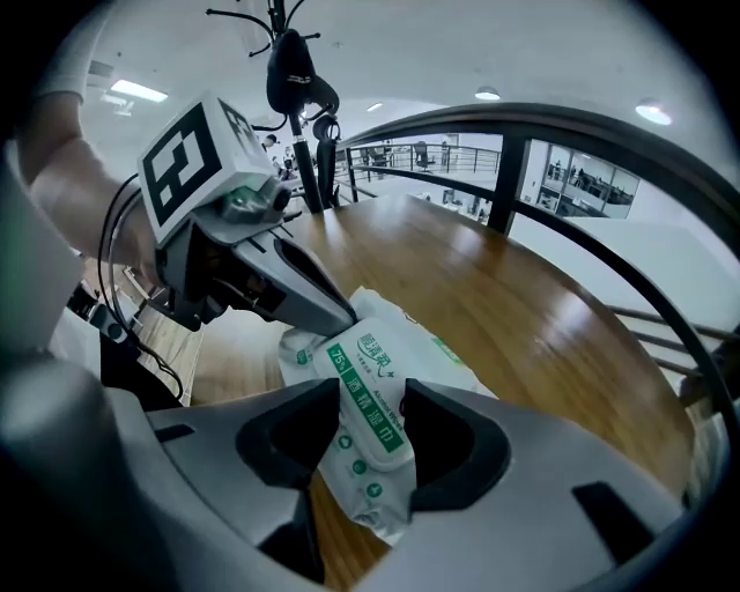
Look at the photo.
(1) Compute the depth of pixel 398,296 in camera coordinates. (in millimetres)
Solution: 223
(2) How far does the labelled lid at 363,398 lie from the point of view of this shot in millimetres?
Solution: 97
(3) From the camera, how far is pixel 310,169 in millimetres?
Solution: 478
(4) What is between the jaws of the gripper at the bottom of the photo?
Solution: A white and green pack of wipes.
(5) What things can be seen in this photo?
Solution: A pack of alcohol wipes, a wooden table, a second gripper with a black and white marker cube, a person's arm, cables, a black railing and ceiling lights are in view.
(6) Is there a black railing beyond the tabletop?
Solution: Yes, there is.
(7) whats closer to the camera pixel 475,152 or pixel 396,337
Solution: pixel 396,337
